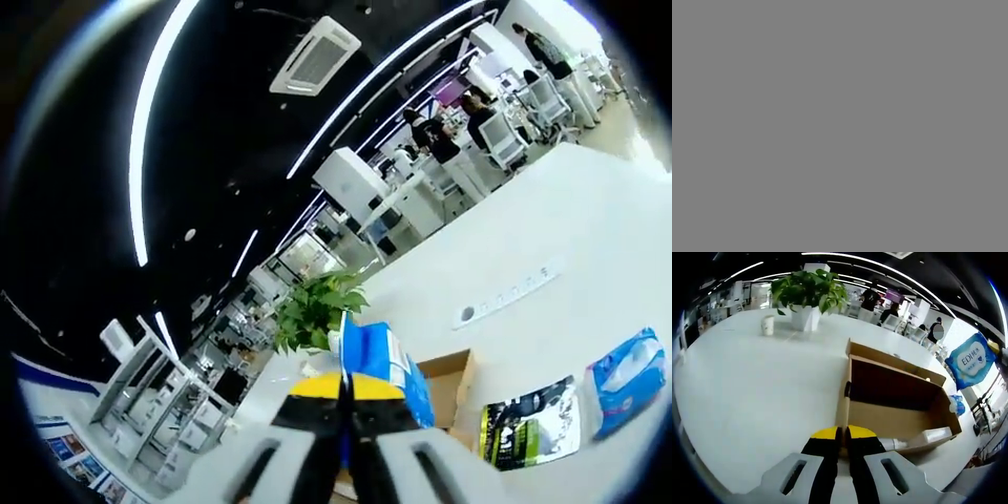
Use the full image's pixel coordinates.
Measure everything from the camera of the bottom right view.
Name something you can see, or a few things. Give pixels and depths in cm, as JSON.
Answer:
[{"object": "potted plant", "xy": [807, 297], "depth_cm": 32.7}, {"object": "open shoe box", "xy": [892, 404], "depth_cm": 25.1}, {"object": "white desk", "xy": [750, 399], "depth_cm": 17.5}]

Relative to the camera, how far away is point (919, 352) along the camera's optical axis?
726 millimetres

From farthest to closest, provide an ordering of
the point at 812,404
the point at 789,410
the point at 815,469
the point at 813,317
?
the point at 813,317 > the point at 812,404 > the point at 789,410 > the point at 815,469

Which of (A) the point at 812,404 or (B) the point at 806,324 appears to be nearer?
(A) the point at 812,404

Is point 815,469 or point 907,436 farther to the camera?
point 907,436

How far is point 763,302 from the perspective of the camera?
2.845 m

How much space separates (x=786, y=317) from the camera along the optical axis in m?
0.608

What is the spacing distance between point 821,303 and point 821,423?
1.191 ft

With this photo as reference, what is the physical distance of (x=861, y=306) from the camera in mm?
2361

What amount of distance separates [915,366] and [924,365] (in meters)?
0.297

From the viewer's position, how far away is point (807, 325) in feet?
1.471

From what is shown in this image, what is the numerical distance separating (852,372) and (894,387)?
10.4cm

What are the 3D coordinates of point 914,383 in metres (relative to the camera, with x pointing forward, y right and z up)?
(0.221, 0.166, -0.013)

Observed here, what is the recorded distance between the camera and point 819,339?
17.11 inches

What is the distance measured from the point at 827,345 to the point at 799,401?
0.259 meters

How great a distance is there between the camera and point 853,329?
2.115 feet

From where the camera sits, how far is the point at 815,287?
1.006 feet

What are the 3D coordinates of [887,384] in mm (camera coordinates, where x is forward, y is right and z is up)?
(224, 92, -15)
